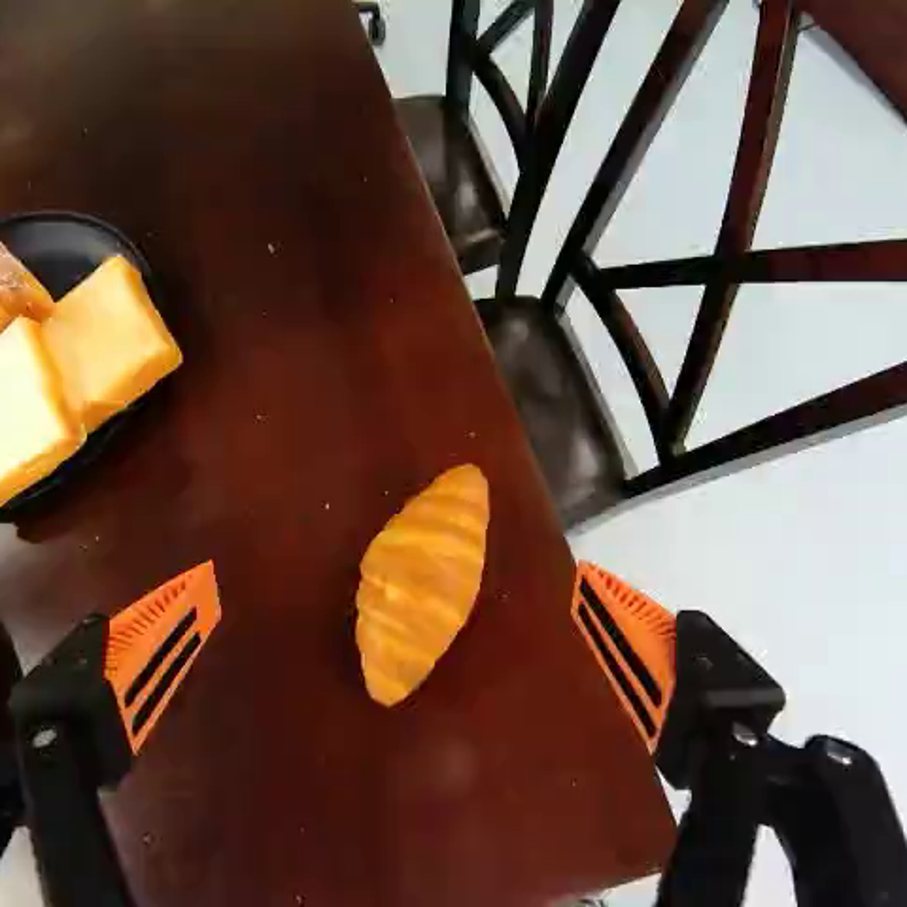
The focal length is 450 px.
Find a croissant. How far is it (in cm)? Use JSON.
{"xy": [426, 584], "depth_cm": 23.9}
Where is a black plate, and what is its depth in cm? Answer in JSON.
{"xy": [74, 235], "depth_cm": 36.3}
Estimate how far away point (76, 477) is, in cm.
32.1
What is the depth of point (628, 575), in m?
0.964
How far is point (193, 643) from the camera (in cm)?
16.3
